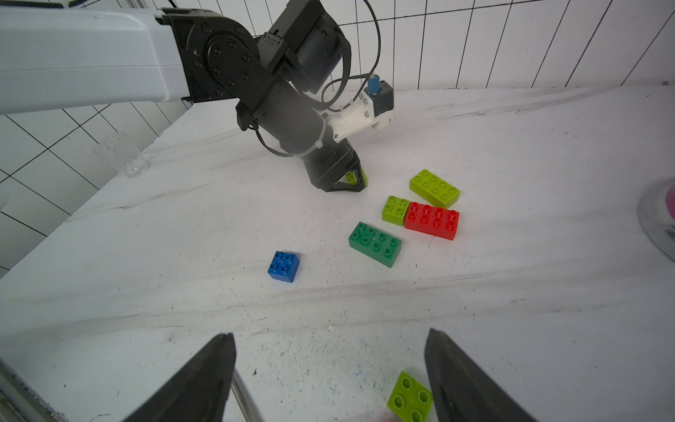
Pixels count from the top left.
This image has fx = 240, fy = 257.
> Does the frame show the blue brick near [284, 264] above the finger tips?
Yes
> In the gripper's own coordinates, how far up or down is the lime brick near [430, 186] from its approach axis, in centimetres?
Down: 3.9 cm
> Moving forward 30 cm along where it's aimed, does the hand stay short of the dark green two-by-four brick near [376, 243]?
No
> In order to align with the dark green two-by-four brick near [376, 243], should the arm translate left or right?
Right
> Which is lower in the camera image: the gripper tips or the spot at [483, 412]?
The spot at [483, 412]
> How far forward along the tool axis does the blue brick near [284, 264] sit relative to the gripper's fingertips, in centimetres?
19.4 cm
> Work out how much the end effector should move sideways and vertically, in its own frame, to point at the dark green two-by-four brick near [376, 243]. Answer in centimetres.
Right: 6.0 cm and down: 8.6 cm
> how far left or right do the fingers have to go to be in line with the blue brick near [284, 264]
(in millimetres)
Left: 61 mm
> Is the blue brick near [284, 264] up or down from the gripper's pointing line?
Down
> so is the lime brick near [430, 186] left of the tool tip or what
No
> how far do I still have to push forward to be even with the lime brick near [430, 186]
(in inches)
10.6 in
